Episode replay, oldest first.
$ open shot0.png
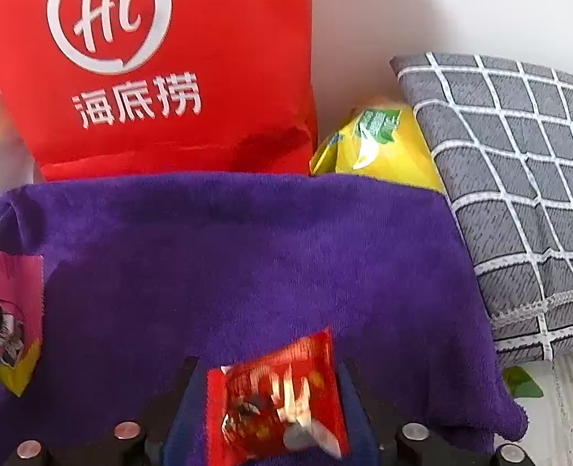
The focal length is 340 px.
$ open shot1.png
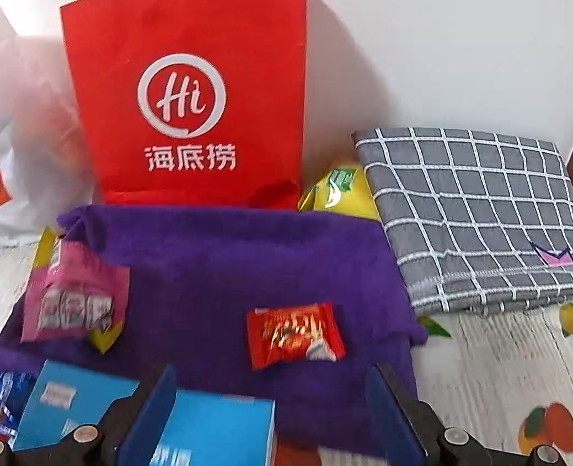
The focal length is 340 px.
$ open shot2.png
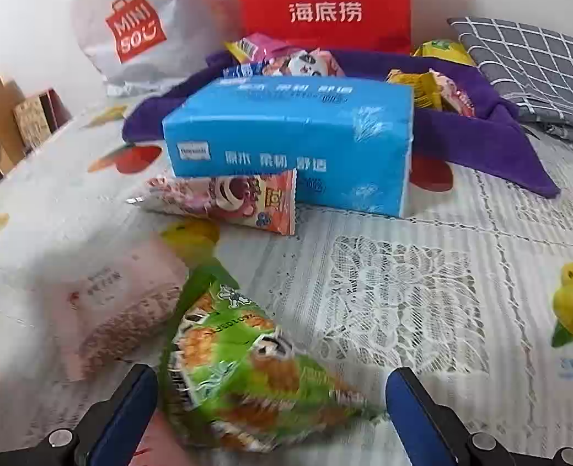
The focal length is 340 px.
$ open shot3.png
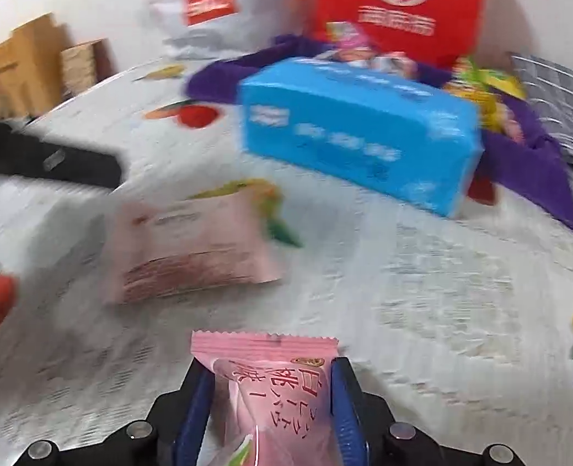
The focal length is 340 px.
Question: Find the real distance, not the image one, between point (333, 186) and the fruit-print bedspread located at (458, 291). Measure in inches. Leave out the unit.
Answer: 4.0

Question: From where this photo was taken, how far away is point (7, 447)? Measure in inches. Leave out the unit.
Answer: 3.3

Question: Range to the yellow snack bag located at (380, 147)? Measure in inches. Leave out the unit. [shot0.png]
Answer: 8.5

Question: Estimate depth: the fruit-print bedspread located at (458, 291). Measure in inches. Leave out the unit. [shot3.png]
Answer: 6.2

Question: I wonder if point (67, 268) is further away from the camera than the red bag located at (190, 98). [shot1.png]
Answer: no

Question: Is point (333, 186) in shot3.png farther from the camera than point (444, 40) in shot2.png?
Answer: no

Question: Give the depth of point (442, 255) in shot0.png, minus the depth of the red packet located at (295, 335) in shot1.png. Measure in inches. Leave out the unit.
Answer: -2.9

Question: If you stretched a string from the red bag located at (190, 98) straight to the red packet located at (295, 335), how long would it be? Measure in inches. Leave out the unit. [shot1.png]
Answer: 8.9

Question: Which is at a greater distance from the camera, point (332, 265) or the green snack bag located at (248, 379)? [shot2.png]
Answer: point (332, 265)

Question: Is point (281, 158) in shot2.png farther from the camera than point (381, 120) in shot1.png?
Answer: no

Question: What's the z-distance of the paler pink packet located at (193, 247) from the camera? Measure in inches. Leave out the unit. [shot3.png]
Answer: 5.9

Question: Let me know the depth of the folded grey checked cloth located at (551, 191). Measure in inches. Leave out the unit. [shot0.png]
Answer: 7.3

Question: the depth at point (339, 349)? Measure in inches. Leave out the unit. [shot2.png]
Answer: 5.3

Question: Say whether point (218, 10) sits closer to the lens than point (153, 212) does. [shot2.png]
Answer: no

